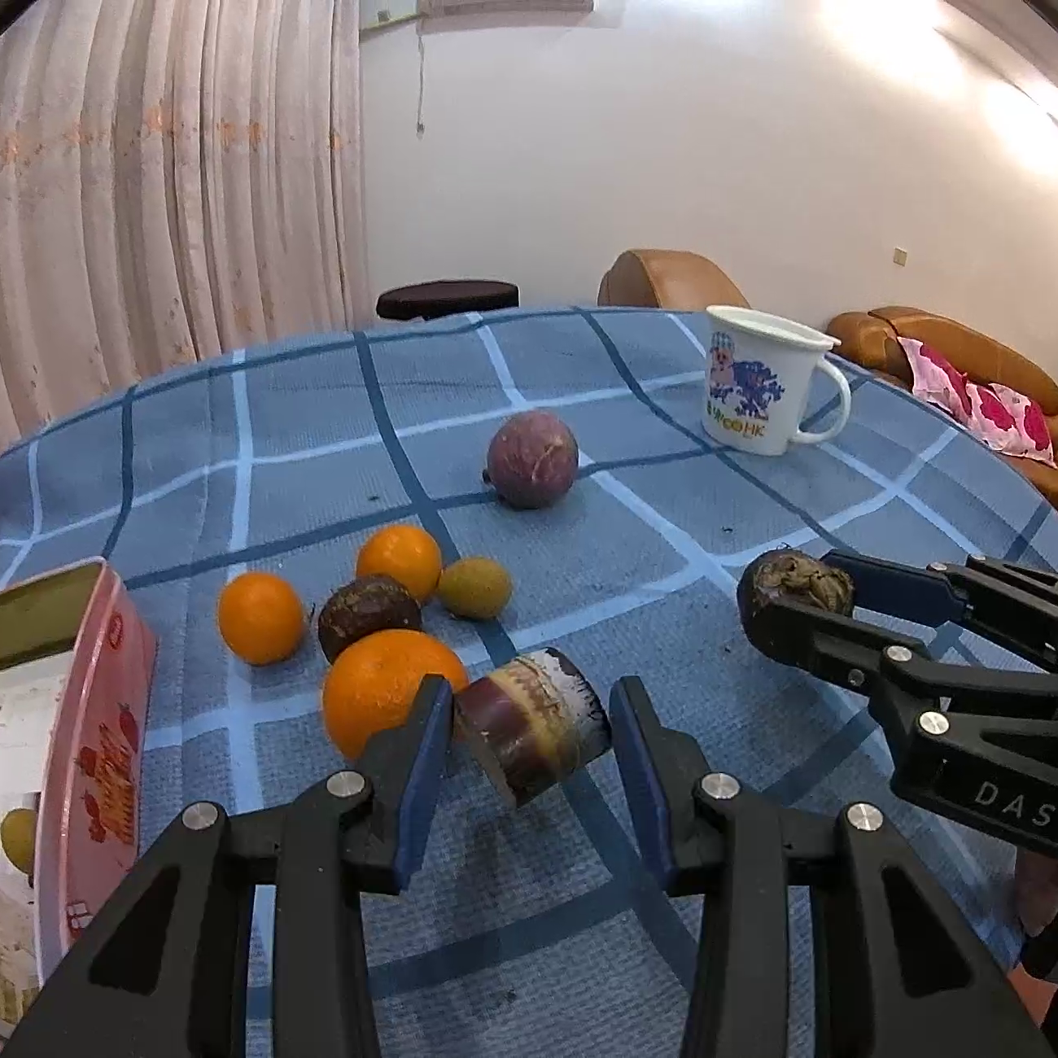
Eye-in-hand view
Prompt: What's farther from the viewpoint: the blue checked tablecloth located at column 686, row 652 or the sugarcane segment located at column 533, row 725?
Response: blue checked tablecloth

Prompt: What's farther from the viewpoint: the dark passion fruit located at column 370, row 615 or the reddish passion fruit located at column 533, row 459?
Response: reddish passion fruit

Prompt: What's farther from the viewpoint: the small longan-like fruit located at column 474, row 587 or the white printed mug located at column 763, row 382?
Response: white printed mug

Prompt: The small longan-like fruit located at column 474, row 587 — how wide is it in reality? (Unit: millimeters) Roughly is fine.
Response: 30

